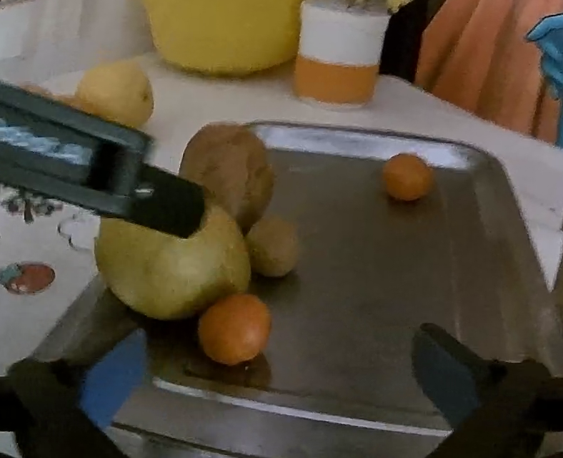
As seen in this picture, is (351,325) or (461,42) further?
(461,42)

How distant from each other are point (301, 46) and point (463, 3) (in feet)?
1.21

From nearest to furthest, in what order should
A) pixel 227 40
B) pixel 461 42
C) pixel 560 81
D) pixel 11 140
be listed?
pixel 11 140, pixel 227 40, pixel 560 81, pixel 461 42

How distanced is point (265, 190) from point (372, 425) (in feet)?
0.46

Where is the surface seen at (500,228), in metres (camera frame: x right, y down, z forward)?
(0.127, 0.001, 0.293)

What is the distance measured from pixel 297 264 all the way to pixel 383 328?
59mm

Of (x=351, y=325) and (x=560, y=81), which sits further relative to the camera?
(x=560, y=81)

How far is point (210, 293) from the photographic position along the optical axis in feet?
0.68

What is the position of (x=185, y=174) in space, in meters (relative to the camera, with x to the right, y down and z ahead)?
(-0.052, -0.029, 0.283)

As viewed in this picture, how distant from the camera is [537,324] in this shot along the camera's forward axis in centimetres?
21.9

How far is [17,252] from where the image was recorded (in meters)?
0.25

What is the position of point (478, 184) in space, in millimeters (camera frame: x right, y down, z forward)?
(135, -30, 348)

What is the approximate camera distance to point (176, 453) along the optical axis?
0.16 m

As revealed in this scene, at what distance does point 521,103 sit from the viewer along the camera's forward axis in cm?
72.3

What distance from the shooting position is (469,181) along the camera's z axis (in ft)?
1.17

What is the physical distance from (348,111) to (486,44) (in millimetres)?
369

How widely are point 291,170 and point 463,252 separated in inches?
5.17

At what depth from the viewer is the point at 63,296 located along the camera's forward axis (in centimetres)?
22.9

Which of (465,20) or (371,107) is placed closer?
(371,107)

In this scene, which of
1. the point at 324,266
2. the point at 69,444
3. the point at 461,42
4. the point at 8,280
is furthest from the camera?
the point at 461,42

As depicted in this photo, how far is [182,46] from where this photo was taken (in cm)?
50.1

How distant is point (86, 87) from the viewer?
36.0cm

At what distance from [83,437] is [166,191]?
0.297 ft
